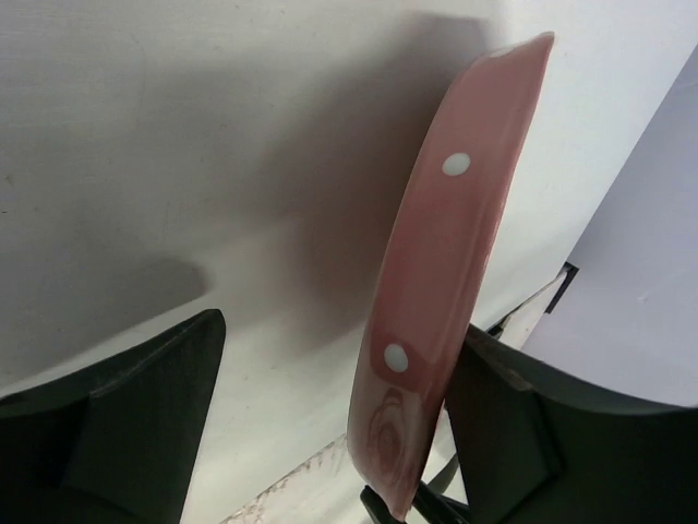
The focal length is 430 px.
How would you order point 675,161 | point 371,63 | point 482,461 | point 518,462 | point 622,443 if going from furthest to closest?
1. point 675,161
2. point 371,63
3. point 482,461
4. point 518,462
5. point 622,443

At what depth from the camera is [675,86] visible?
1.619 ft

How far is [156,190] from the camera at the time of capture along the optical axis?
0.386 ft

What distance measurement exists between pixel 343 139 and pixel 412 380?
0.092 m

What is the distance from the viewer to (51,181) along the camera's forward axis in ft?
0.323

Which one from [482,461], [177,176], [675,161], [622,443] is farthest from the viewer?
[675,161]

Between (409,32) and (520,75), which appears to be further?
(409,32)

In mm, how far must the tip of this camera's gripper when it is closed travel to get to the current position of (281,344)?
67

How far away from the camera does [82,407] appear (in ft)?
0.224

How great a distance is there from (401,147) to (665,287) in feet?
1.858

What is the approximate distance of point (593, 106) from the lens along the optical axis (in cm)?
31.8

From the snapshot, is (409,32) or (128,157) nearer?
(128,157)

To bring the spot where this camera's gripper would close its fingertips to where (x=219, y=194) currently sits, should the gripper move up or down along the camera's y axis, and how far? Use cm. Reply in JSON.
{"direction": "up", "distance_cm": 4.0}

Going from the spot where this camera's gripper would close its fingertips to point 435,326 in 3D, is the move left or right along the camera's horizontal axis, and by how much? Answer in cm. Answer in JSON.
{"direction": "right", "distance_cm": 2.8}

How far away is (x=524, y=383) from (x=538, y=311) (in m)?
0.637

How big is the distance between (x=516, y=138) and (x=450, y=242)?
30 millimetres

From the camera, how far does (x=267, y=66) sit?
0.119m

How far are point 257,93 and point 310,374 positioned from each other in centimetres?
17.0

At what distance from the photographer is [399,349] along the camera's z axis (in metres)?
0.110

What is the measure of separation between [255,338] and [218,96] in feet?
0.358

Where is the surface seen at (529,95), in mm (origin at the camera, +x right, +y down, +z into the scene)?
(46, -43, 105)

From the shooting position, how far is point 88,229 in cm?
11.1

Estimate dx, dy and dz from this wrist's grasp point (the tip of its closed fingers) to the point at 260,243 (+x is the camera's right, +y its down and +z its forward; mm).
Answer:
(-26, -26, 9)

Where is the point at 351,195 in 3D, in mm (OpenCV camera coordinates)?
(3, -31, 179)

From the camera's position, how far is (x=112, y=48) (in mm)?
92

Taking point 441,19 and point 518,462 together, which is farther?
point 441,19

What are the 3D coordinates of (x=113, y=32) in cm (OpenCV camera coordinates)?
(-4.9, -5.1, 9.0)
